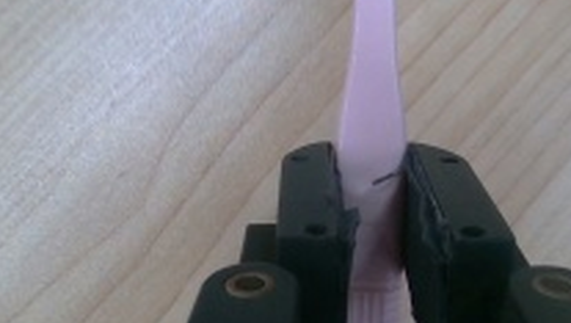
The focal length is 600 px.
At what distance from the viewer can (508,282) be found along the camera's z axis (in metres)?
0.075

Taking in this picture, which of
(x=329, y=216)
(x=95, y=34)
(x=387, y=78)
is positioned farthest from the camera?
(x=95, y=34)

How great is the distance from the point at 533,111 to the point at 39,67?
0.376 feet

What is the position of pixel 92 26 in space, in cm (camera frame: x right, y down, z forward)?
(-4.2, -2.9, 13.7)

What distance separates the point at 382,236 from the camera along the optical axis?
105mm

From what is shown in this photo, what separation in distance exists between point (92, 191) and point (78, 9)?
0.131 ft

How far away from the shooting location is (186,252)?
0.459ft

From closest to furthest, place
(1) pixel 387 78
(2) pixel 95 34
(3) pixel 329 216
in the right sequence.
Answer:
(3) pixel 329 216 → (1) pixel 387 78 → (2) pixel 95 34

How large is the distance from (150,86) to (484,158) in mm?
80

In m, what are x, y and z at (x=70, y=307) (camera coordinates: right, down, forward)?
(-0.049, 0.034, 0.139)

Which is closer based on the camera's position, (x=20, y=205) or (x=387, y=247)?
(x=387, y=247)

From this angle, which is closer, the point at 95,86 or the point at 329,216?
the point at 329,216

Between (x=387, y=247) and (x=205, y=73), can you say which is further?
(x=205, y=73)

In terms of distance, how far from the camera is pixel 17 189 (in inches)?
5.42

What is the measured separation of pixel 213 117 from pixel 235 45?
17mm

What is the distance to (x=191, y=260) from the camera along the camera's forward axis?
140 mm

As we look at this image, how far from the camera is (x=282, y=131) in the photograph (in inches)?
5.52

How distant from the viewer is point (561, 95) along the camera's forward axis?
0.471ft

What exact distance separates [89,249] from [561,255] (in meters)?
0.114

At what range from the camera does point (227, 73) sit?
0.457 feet

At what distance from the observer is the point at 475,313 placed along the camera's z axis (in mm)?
80

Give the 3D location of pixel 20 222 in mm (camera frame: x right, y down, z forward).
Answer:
(-59, 14, 138)
